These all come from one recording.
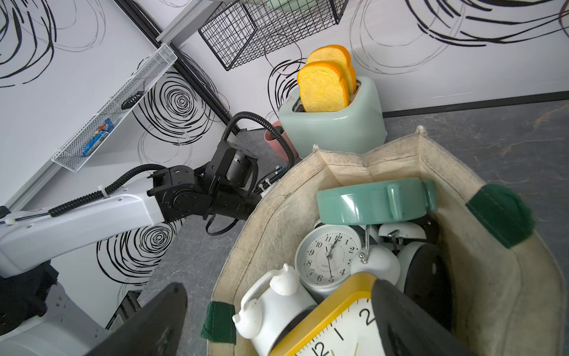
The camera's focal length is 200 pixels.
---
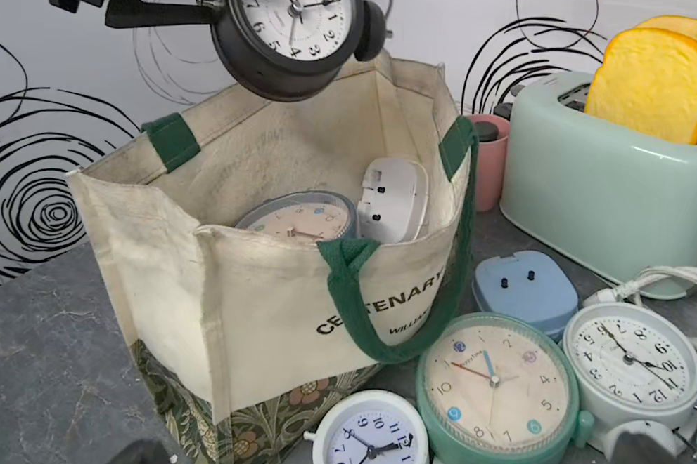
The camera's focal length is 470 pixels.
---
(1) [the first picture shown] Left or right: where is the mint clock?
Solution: right
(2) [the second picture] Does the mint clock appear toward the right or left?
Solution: right
